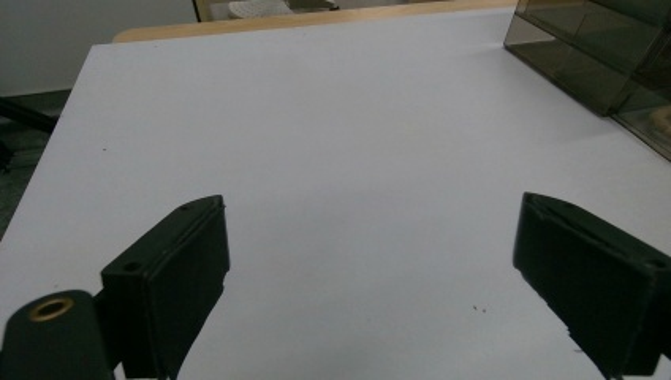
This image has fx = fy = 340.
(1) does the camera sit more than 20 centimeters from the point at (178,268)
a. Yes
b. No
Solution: b
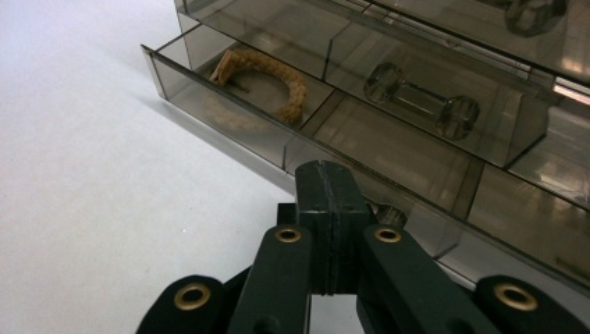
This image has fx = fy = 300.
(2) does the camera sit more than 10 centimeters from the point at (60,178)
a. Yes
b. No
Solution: a
